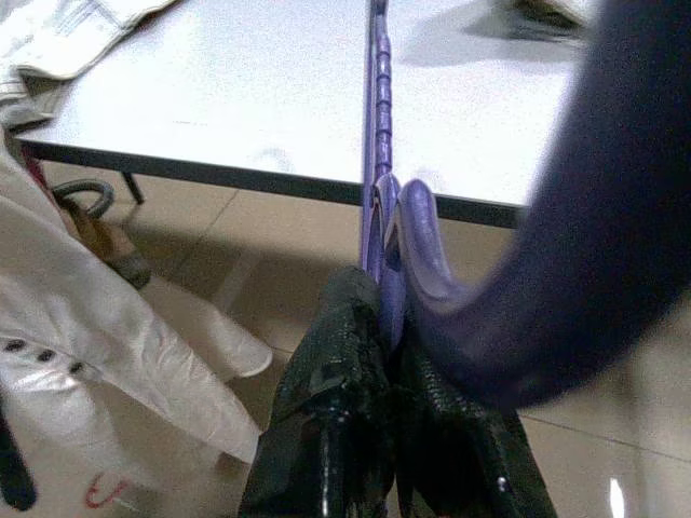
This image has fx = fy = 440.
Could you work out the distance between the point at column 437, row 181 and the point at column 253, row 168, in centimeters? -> 10.9 centimeters or so.
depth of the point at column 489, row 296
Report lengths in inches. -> That's 2.5 inches.
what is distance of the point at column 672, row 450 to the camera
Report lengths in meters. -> Roughly 0.774 meters.
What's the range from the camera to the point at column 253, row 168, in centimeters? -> Estimated at 26.4 centimeters.
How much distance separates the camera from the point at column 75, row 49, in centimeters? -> The point at column 75, row 49 sits about 39.1 centimeters away.
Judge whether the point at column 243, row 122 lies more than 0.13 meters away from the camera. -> Yes
